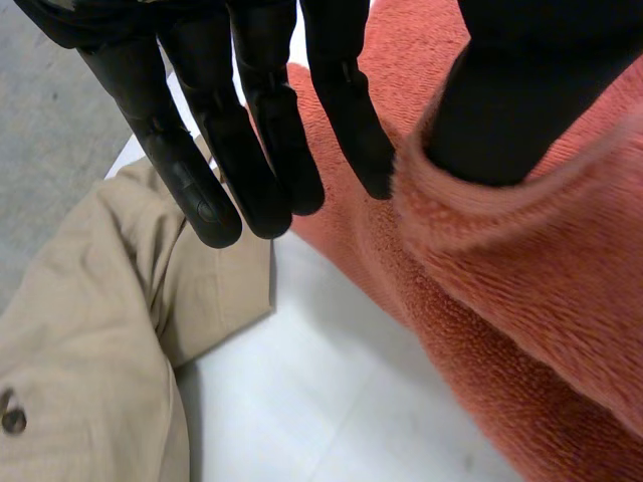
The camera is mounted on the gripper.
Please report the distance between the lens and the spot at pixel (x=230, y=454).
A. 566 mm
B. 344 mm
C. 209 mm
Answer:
C
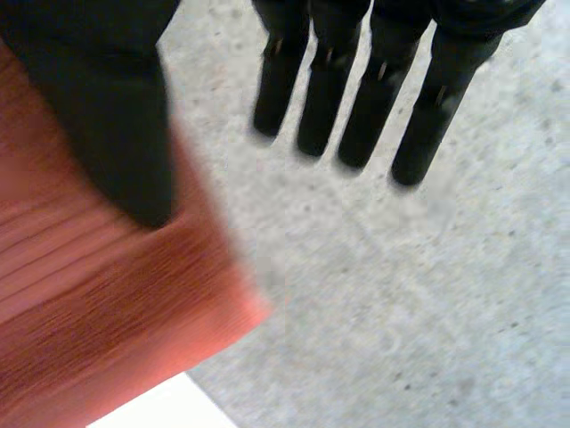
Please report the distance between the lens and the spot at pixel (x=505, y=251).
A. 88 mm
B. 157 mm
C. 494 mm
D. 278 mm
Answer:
C
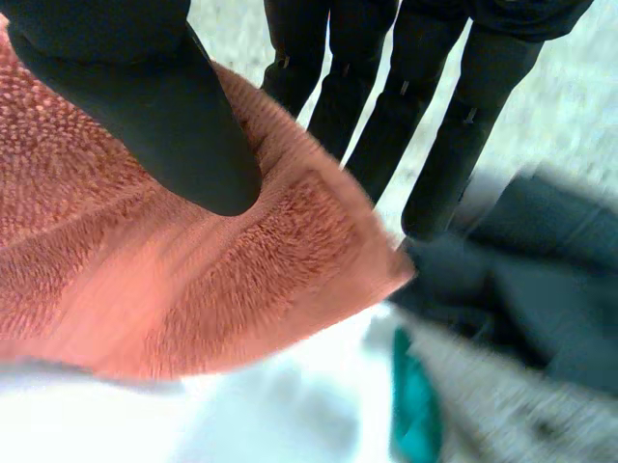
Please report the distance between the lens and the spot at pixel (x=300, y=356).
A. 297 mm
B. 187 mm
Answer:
A
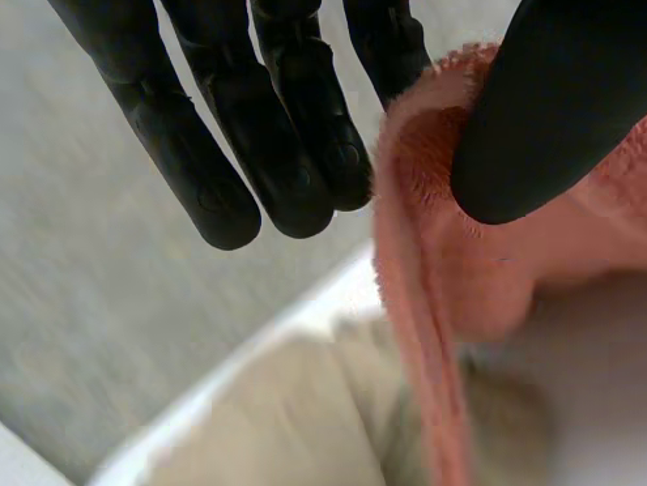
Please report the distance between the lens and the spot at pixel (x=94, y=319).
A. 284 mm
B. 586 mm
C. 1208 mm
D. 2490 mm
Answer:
B
